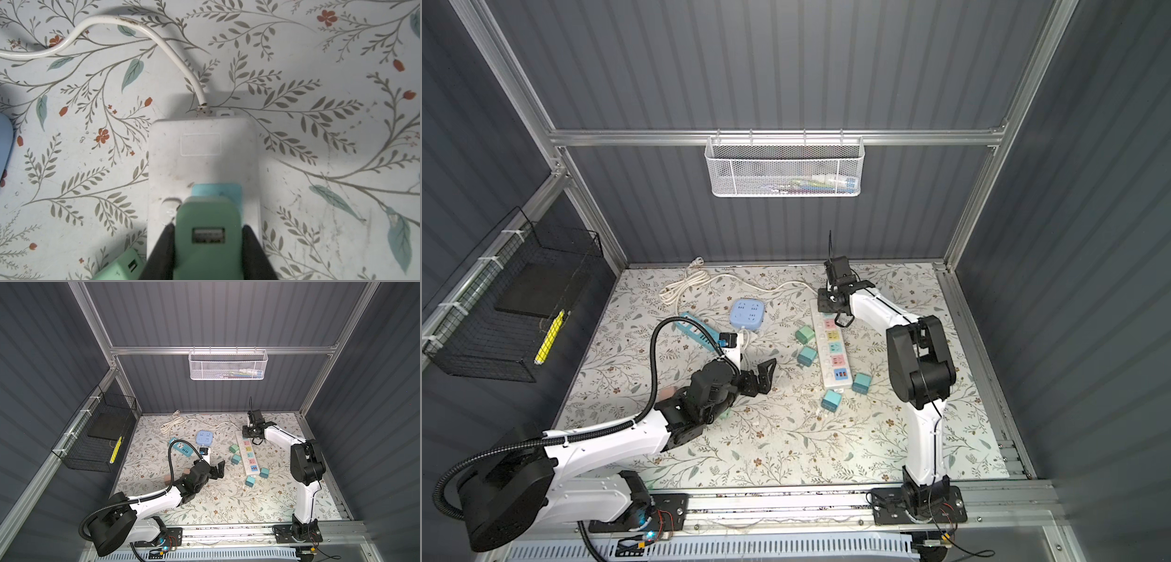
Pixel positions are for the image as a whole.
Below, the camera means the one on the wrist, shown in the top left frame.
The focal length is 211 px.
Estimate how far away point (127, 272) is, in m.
0.151
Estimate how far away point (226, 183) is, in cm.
14.6
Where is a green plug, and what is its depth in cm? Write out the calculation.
Location: (208, 235)
Edge pixels: (175, 252), (241, 252)
Size in pixels = 241 - 175 = 66 px
Physical size ~ 2.5 cm
Depth = focal length * physical size / size in pixels = 211 * 2.5 / 66 = 8.0 cm
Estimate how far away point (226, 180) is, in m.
0.147
